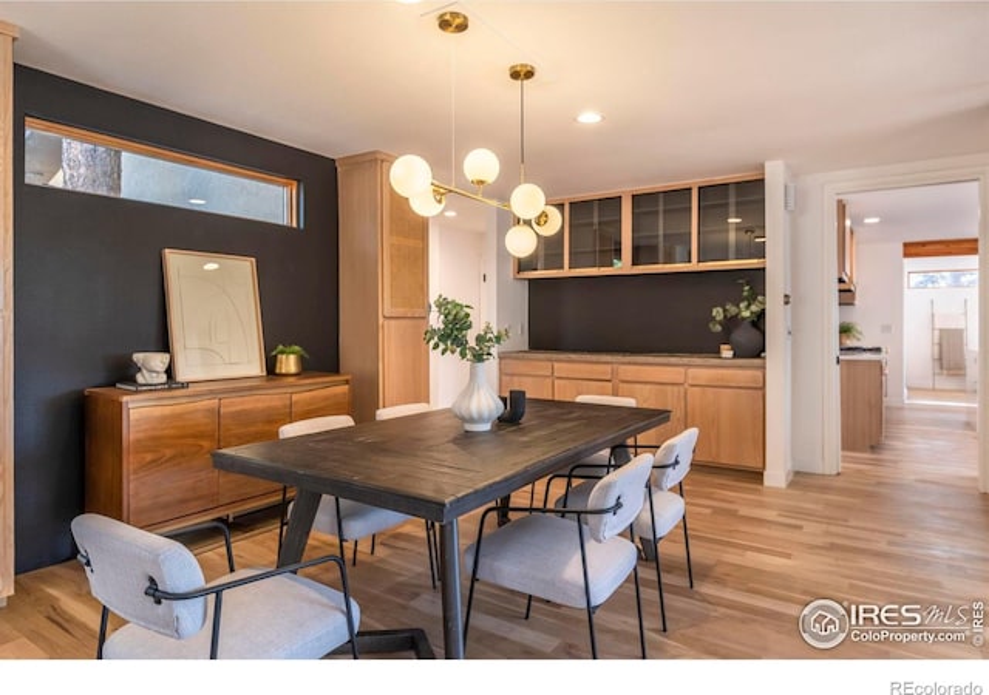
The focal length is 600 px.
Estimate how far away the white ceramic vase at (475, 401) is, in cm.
246.7
